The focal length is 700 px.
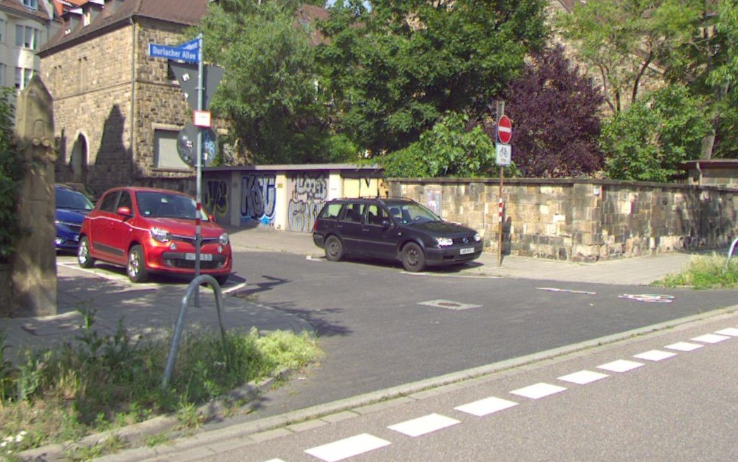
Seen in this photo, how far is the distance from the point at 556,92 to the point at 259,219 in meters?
11.5

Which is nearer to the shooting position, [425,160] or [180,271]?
[180,271]

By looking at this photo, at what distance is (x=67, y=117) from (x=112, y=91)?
643 centimetres

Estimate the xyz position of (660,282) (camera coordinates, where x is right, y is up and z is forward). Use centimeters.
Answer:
(528, -88, 1330)

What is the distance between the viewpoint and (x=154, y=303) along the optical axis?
9131 millimetres

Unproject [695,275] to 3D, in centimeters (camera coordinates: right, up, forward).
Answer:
(597, -76, 1346)

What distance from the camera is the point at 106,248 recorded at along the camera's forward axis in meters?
12.0

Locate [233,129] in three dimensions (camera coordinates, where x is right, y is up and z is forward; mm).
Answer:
(-6400, 4589, 32478)

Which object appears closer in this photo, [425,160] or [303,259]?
[303,259]

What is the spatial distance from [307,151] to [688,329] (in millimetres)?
31019

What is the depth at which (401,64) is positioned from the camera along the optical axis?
968 inches

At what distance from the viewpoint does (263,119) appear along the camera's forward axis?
32.8m

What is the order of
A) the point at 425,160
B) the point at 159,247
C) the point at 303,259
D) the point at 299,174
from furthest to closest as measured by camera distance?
the point at 299,174, the point at 425,160, the point at 303,259, the point at 159,247

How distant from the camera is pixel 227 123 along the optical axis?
3638 cm

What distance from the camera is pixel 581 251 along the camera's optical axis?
53.8 ft

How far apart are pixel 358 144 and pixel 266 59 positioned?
18.5ft

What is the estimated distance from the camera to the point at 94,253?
1266cm

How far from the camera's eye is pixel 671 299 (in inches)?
441

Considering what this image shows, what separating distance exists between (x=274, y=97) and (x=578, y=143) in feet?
43.2

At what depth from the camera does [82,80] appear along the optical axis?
123 feet

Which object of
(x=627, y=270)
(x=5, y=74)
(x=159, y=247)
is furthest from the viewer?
(x=5, y=74)

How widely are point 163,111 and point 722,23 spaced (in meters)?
25.0

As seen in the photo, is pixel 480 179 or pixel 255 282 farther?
pixel 480 179
